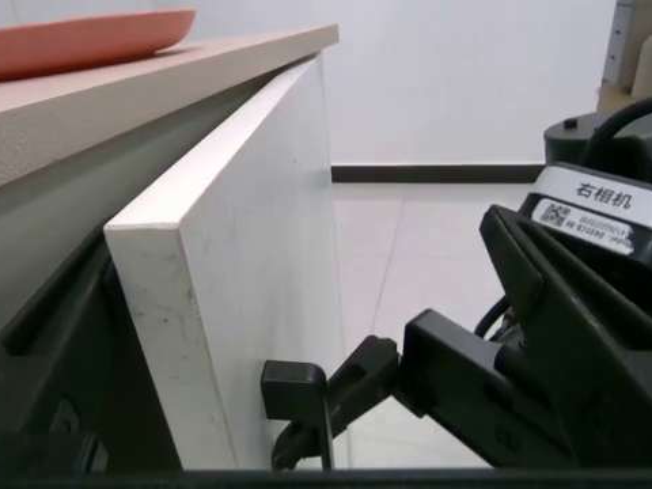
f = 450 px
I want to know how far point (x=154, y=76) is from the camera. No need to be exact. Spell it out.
fifteen centimetres
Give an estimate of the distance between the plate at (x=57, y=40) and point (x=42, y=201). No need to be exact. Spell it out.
eight centimetres
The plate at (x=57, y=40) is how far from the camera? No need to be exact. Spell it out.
seventeen centimetres
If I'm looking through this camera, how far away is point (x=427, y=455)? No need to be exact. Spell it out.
ninety-one centimetres
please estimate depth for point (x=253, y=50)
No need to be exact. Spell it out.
twenty-three centimetres
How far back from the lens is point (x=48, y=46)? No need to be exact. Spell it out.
seventeen centimetres
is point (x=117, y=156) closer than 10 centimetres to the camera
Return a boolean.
false
